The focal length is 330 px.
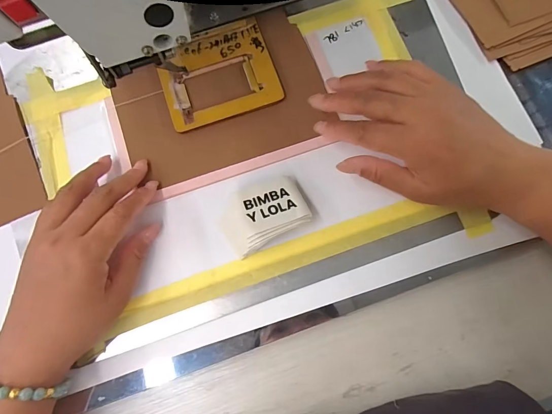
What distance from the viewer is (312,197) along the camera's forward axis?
28.5 cm

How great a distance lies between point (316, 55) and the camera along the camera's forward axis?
1.046 feet

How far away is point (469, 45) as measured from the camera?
1.032 ft

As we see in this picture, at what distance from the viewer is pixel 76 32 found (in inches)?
7.90

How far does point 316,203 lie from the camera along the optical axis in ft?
0.93

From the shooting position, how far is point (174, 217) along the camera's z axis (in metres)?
0.29

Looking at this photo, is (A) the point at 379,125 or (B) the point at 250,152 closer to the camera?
(A) the point at 379,125

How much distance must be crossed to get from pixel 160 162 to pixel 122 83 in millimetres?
88

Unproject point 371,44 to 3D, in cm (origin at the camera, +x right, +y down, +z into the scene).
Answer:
(9.4, -15.9, 32.1)

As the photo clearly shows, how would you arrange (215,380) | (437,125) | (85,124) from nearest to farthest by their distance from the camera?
(437,125) < (215,380) < (85,124)

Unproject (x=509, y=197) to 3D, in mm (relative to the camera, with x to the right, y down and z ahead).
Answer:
(169, -7, 236)

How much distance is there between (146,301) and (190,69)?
21.3cm

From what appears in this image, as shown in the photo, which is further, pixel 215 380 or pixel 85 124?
pixel 85 124

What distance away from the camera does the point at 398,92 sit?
238 millimetres

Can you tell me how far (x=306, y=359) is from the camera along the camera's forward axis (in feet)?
0.90

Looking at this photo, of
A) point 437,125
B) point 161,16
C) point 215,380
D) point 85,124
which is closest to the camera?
point 161,16

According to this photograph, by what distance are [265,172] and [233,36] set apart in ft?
0.47

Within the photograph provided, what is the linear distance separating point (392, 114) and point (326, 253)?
0.391 feet

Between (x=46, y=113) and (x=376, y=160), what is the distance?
0.31m

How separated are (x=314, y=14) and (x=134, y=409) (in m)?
0.40

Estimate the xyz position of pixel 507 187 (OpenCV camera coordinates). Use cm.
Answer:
(16.4, -1.4, 23.2)

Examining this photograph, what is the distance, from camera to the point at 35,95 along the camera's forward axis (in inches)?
12.36

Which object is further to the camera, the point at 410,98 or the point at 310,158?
the point at 310,158
